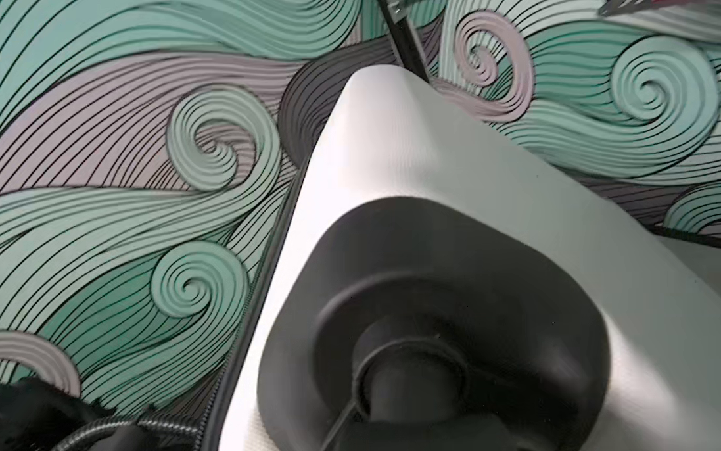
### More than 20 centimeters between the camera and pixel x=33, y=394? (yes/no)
yes

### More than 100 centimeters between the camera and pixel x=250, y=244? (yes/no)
no

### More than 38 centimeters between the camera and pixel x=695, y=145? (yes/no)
yes

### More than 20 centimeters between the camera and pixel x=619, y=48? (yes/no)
yes

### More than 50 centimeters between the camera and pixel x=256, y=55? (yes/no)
yes

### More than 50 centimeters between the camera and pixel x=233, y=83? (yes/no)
yes

